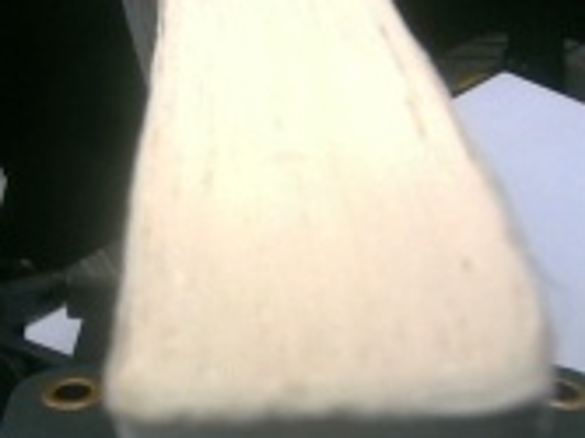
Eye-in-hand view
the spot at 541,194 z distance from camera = 50 cm
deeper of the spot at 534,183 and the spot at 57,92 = the spot at 57,92
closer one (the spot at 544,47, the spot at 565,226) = the spot at 565,226
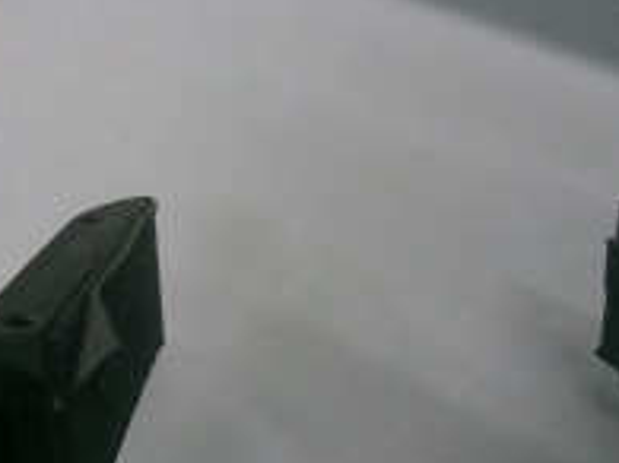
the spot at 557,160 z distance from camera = 13 cm
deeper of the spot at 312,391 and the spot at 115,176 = the spot at 115,176
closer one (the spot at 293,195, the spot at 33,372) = the spot at 33,372
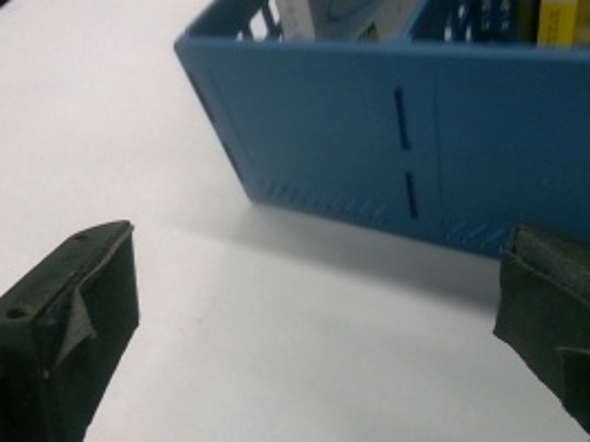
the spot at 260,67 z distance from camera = 16 cm
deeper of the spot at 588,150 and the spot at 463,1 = the spot at 463,1
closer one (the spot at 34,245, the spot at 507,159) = the spot at 507,159
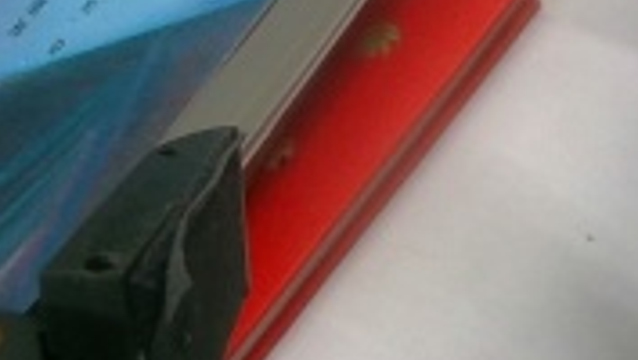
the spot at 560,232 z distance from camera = 15 cm
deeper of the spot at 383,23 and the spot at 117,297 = the spot at 383,23
